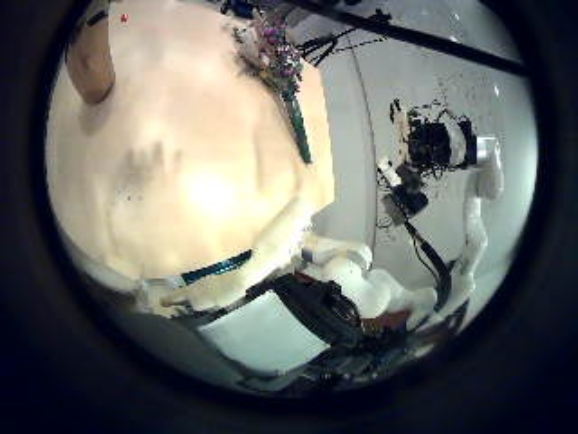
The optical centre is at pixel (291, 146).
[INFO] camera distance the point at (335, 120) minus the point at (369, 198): 20.6 cm
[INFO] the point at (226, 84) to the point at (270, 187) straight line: 35.1 cm
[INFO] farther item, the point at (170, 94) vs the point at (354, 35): The point at (354, 35)
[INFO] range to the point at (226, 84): 36.5 cm
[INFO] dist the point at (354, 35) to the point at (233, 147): 161.5 cm
